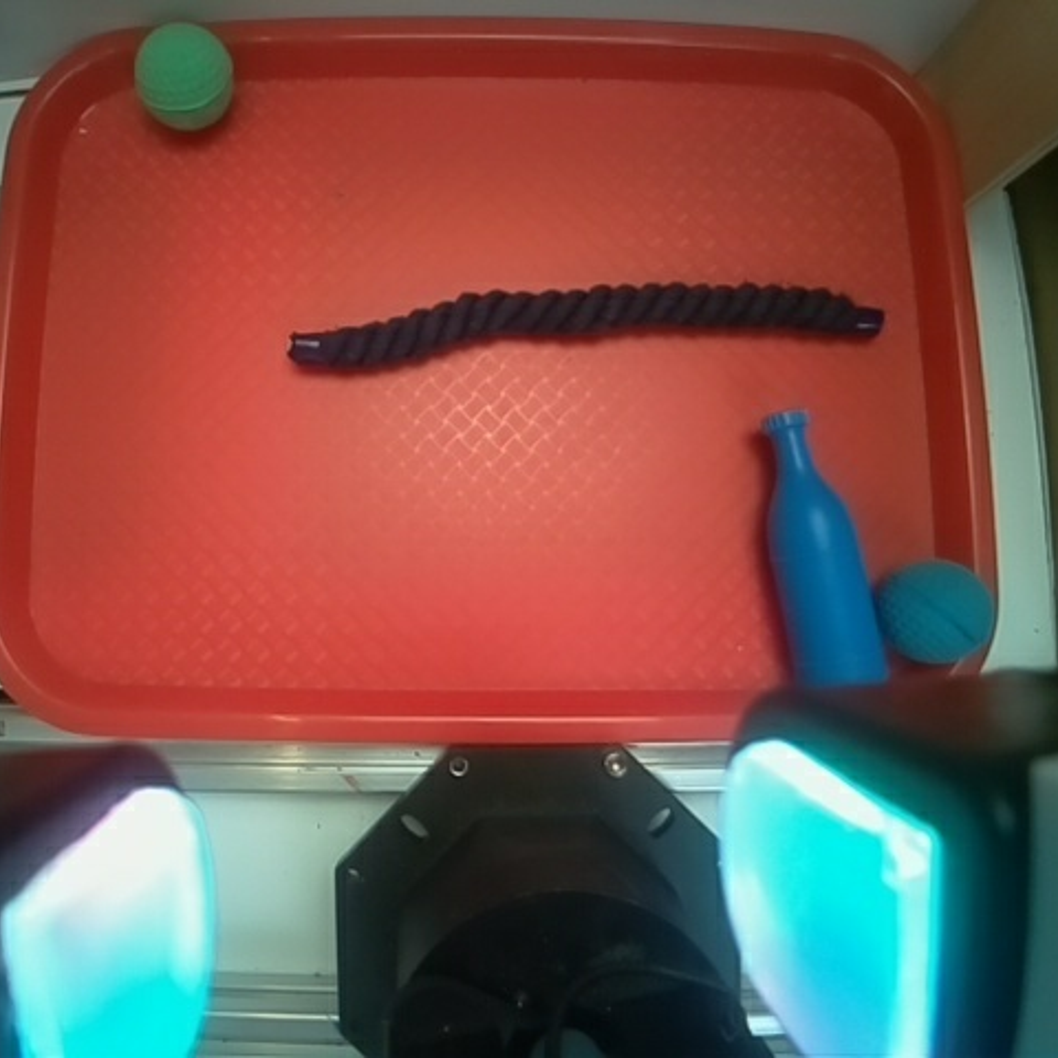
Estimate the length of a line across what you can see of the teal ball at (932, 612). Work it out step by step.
True size ≈ 4.4 cm
Edge pixels: (878, 612), (995, 612)
Size in pixels = 995 - 878 = 117 px
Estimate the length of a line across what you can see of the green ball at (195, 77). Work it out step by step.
True size ≈ 4.0 cm
Edge pixels: (135, 77), (232, 77)
Size in pixels = 232 - 135 = 97 px
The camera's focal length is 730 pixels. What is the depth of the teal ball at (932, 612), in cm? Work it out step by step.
Depth = focal length · true size / size in pixels = 730 · 4.4 / 117 = 27.5 cm
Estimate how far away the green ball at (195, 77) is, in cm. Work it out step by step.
Depth = focal length · true size / size in pixels = 730 · 4.0 / 97 = 30.1 cm
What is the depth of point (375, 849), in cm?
27.5
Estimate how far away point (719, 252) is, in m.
0.305
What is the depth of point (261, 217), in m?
0.306
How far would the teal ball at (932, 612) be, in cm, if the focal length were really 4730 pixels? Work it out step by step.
Depth = focal length · true size / size in pixels = 4730 · 4.4 / 117 = 177.9 cm
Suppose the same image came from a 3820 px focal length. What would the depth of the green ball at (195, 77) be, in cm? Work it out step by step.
Depth = focal length · true size / size in pixels = 3820 · 4.0 / 97 = 157.5 cm
